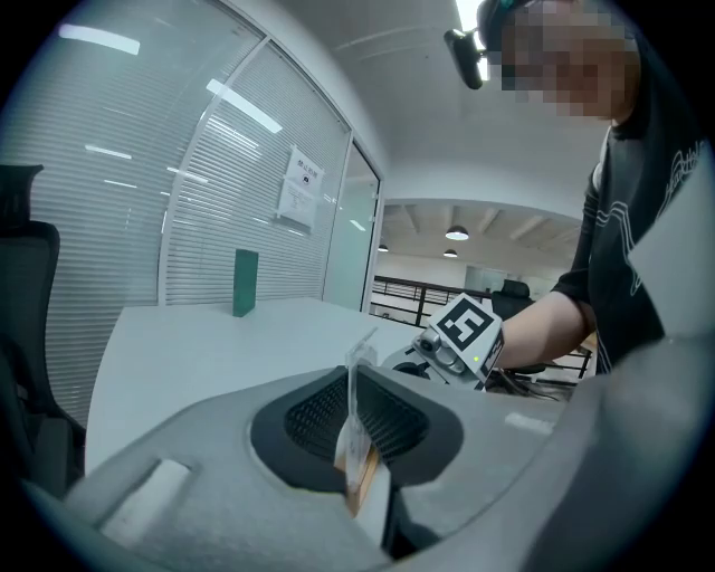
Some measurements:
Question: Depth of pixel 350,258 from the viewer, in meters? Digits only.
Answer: 1.852

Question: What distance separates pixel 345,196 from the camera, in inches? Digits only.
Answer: 61.8

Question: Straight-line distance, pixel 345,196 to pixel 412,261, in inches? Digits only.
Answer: 165.6

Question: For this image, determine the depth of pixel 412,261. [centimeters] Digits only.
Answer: 527.3

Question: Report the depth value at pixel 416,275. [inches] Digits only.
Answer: 207.2

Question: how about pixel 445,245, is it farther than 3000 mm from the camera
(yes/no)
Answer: yes

